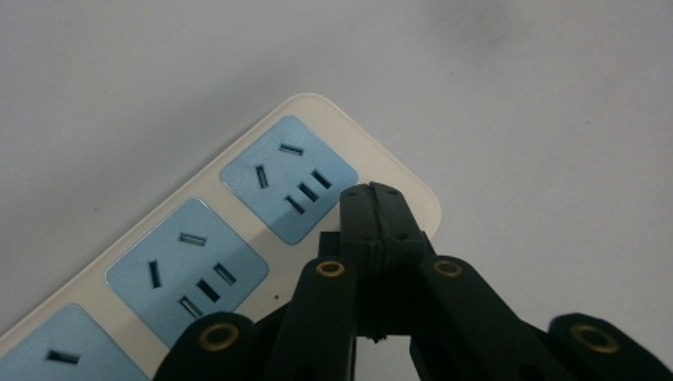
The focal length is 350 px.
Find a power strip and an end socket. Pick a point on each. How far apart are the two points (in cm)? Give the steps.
Power strip: at (238, 230), depth ≈ 10.5 cm
End socket: at (288, 177), depth ≈ 11.3 cm
Difference across the image ≈ 2.2 cm
Depth difference = 11.3 − 10.5 = 0.8 cm
Distance = √(difference across the image² + depth difference²) = √(2.2² + 0.8²) = 2.3 cm
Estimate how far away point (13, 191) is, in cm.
12.6
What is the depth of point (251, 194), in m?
0.109
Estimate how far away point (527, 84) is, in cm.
18.0
